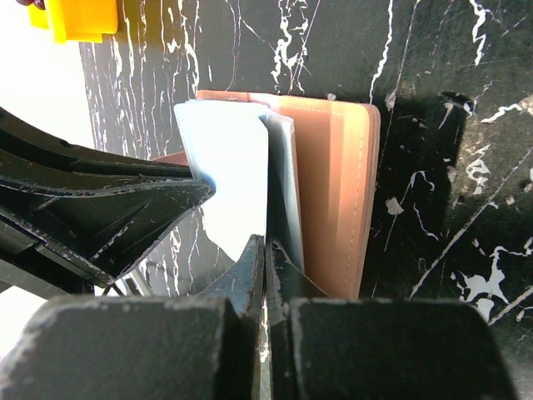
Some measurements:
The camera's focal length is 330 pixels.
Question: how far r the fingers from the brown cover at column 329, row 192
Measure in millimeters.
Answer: roughly 43 millimetres

